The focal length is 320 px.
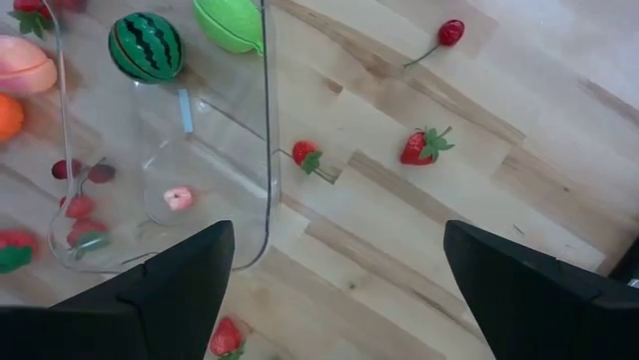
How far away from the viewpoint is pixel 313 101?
1.073ft

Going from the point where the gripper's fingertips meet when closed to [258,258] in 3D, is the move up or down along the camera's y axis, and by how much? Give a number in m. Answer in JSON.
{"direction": "down", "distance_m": 0.065}

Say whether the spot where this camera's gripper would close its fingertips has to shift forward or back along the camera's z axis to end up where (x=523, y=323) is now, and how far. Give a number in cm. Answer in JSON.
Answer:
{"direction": "back", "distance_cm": 3.5}

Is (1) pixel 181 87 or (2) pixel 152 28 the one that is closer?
(2) pixel 152 28

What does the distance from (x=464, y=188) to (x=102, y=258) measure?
0.390 metres

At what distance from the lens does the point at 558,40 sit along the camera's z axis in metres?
0.309

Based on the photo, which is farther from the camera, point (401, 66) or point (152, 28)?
point (401, 66)

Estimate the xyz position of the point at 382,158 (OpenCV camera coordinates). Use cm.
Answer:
(6.4, -2.0, 32.6)

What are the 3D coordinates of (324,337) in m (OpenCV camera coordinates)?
(0.007, 0.167, 0.340)

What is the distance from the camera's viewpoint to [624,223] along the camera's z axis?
314 millimetres

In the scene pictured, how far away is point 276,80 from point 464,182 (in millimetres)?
215

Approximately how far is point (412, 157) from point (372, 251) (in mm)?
103

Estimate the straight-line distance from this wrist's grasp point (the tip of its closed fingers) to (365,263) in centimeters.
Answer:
23.7

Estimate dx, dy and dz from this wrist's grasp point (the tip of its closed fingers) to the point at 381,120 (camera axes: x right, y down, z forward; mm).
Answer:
(53, -76, 215)

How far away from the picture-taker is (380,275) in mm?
333

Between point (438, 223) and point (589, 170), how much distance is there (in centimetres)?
15.4

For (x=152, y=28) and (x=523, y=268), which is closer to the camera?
(x=523, y=268)

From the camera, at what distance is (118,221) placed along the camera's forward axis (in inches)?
13.64

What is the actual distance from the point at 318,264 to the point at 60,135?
0.308m

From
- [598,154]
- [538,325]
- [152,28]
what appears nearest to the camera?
[538,325]

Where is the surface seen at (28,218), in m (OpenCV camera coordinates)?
(-0.319, 0.044, 0.353)

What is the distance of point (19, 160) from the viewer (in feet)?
1.149

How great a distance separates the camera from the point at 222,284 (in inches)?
3.74

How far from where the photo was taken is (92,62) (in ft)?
1.109

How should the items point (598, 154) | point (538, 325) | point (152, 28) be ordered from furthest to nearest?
point (598, 154) > point (152, 28) > point (538, 325)

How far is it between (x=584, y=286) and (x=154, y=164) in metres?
0.359

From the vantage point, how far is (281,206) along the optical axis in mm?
336
